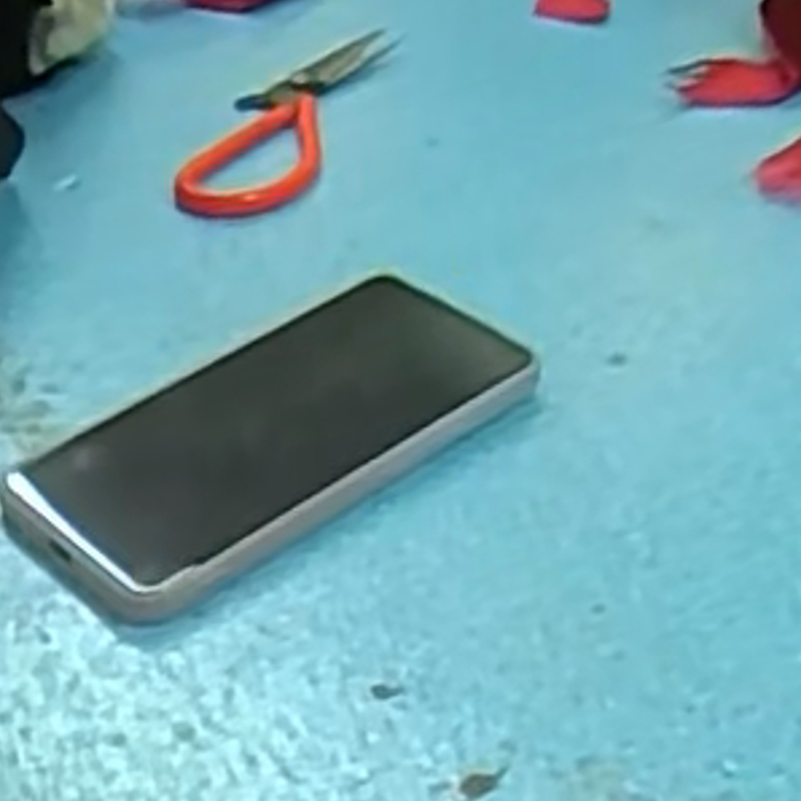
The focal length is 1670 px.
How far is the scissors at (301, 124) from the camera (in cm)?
67.7
